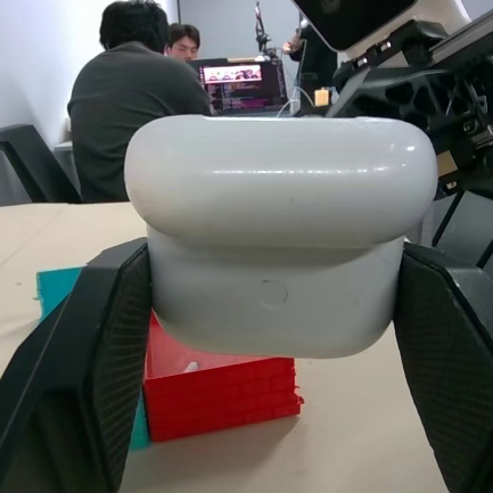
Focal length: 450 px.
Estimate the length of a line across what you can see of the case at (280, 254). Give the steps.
True size ≈ 4.8 cm
Endpoints: (279, 355), (282, 118)
Apparent size = √((282 − 279)² + (355 − 118)²) = 237 px
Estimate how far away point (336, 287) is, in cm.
8.8
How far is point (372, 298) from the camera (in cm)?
8.9
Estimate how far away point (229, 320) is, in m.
0.092
